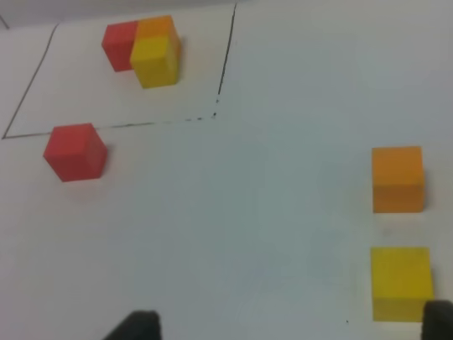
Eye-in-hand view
Prompt: Which is closer to your fingertips, the orange cube located at (398,178) or the yellow cube located at (401,283)?
Response: The yellow cube

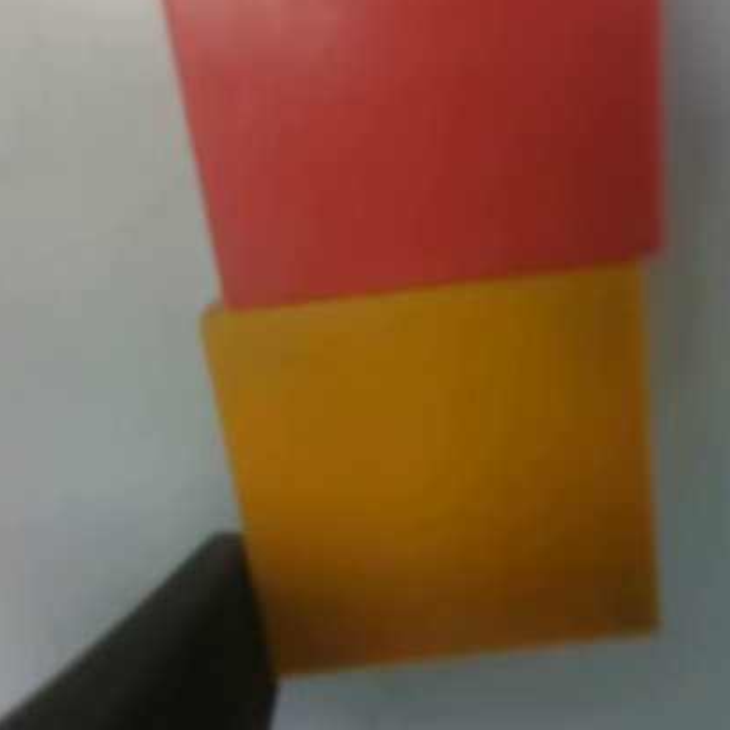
Prompt: Which is closer to your fingertips, the red cube located at (409,73) or the orange cube located at (444,464)?
Response: The orange cube

